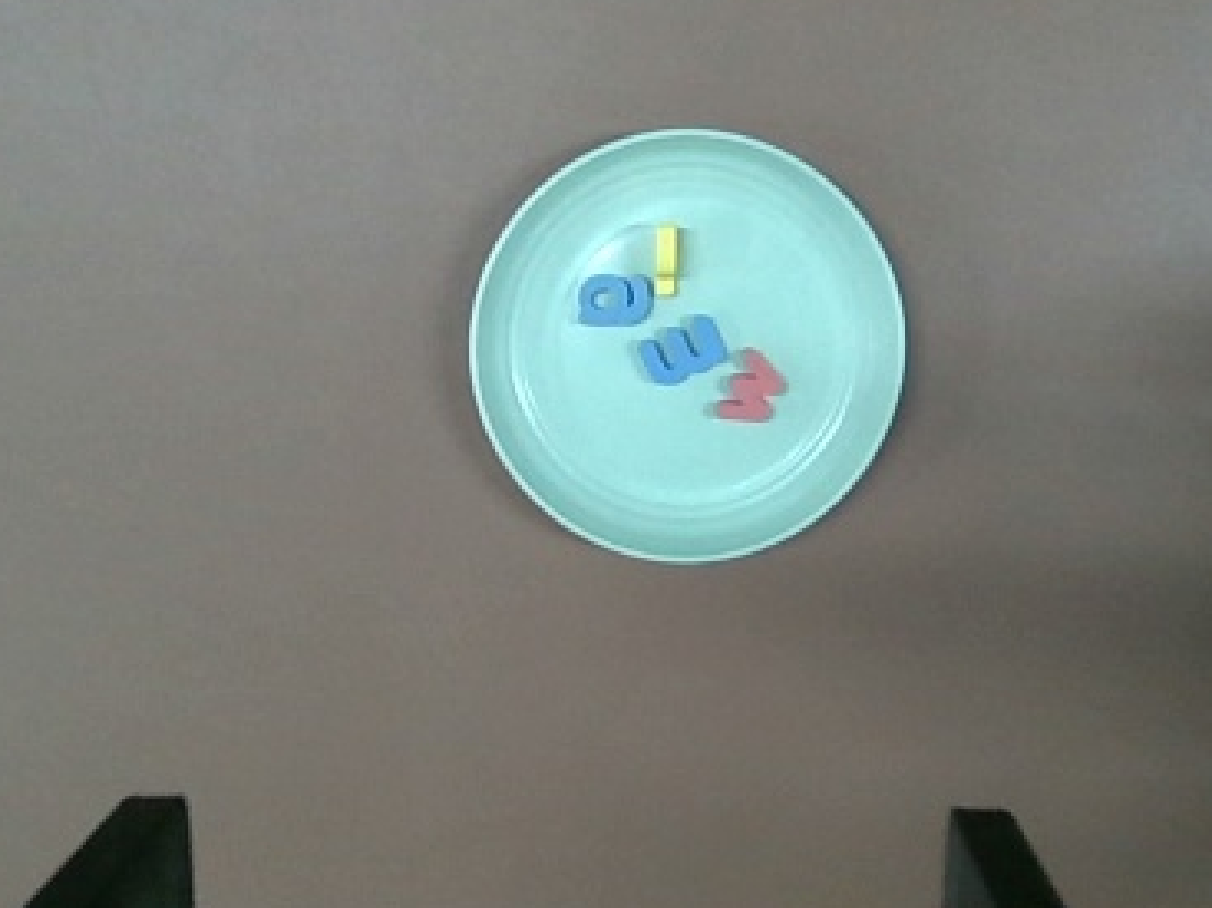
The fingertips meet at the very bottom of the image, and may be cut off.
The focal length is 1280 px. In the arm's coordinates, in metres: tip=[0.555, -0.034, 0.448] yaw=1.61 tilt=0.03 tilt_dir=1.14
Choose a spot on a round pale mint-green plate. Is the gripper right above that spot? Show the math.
Round pale mint-green plate: at (629, 463)
Going straight down, the gripper lands at: (605, 422)
Error right in the image ≈ 0.010 m
Error up in the image ≈ -0.020 m
Image right, in the arm's axes = (cos(yaw), sin(yaw)) = (cos(1.61), sin(1.61)) = (-0.039, 0.999)
Image up, in the arm's axes = (-sin(yaw), cos(yaw)) = (-0.999, -0.039)
Move = error right × image right + error up × image up = 0.010 × (-0.039, 0.999) + (-0.020) × (-0.999, -0.039) = (0.020, 0.011) m
Goal = tip + move = (0.555, -0.034) + (0.020, 0.011) = (0.575, -0.023) m
Distance to move = √(0.020² + 0.011²) = 0.023 m
Lined up (within 0.02 m)? 0.023 ≥ 0.02, so no
